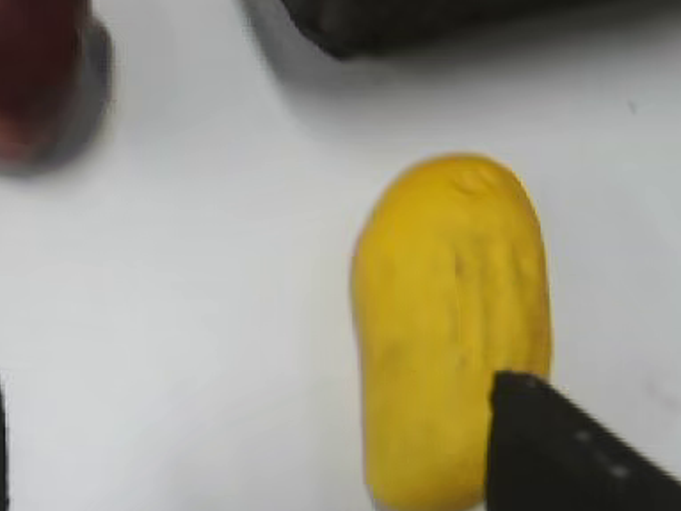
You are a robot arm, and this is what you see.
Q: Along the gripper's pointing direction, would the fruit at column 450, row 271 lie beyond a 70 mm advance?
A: Yes
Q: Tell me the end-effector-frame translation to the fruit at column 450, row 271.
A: 63 mm right, 40 mm down, 140 mm forward
